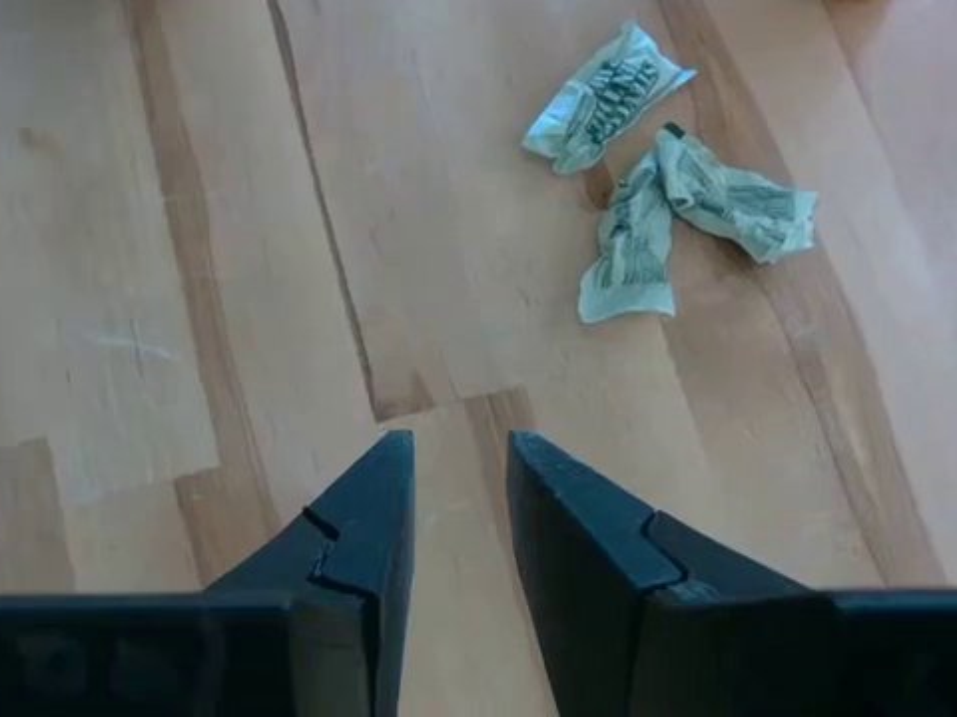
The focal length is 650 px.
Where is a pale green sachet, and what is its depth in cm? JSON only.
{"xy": [631, 76], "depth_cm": 19.0}
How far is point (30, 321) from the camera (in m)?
0.181
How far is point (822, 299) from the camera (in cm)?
19.4
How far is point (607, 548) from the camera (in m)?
0.069
